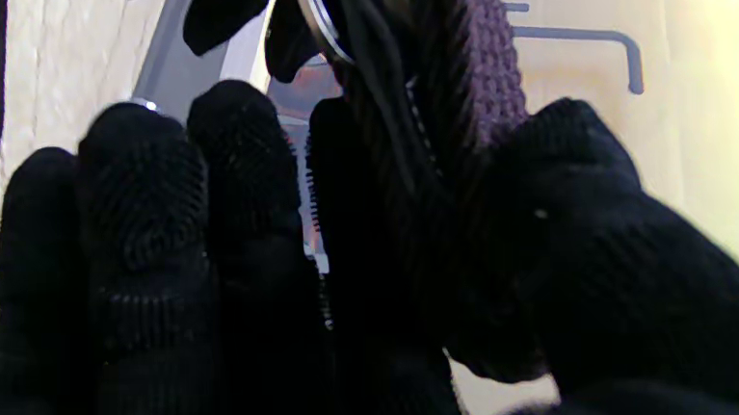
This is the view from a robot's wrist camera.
In this picture, how far from the camera is the spot at pixel (171,270)? No need to be exact. 8 centimeters.
Would you say the spot at pixel (59,267) sits under 5 centimeters away from the camera? Reply YES or NO. NO.
what is distance of the spot at pixel (231,176) to the camera
No need to be exact. 9 centimeters.
I'm trying to figure out if the spot at pixel (22,22) or the spot at pixel (169,414) is closer to the camera. Which? The spot at pixel (169,414).
